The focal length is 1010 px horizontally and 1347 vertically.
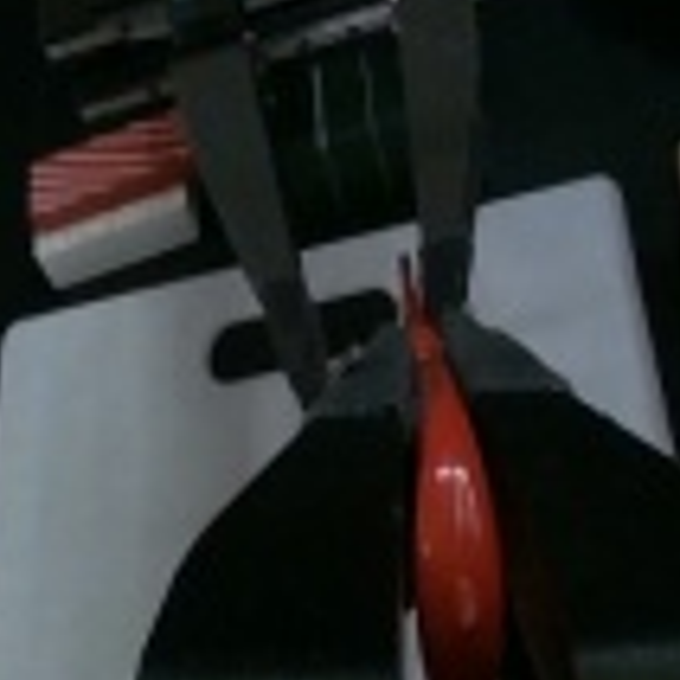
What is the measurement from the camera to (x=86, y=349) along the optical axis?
47.7 centimetres

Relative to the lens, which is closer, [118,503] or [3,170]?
[118,503]

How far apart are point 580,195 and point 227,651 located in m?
0.40

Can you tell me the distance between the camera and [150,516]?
1.417 feet

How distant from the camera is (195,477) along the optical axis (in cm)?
43.5

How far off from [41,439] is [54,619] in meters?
0.07

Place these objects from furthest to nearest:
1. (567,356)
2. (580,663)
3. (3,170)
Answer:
(3,170) > (567,356) > (580,663)

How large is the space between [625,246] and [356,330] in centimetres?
12.1

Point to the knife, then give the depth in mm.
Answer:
(458, 529), 99 mm

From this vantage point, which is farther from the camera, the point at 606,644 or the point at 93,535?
the point at 93,535

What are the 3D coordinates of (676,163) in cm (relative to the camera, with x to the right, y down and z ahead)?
(15.2, -6.0, 44.6)

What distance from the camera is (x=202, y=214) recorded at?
0.50m

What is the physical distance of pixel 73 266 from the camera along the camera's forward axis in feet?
1.61

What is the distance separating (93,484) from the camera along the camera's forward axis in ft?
1.46

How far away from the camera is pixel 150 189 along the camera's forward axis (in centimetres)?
48.0

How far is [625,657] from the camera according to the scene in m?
0.07

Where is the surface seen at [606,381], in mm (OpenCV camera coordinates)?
(108, 12, 407)

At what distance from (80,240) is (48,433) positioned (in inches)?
2.78
